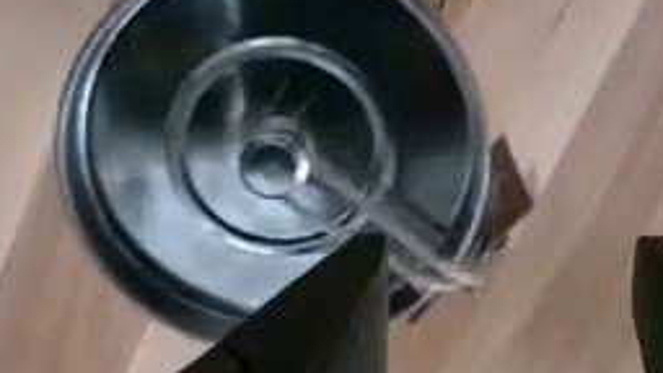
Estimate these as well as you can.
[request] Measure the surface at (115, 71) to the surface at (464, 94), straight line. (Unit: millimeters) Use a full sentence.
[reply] As the crow flies, the surface at (115, 71) to the surface at (464, 94) is 59mm.
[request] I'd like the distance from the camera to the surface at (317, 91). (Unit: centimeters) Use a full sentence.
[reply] The camera is separated from the surface at (317, 91) by 14.5cm.
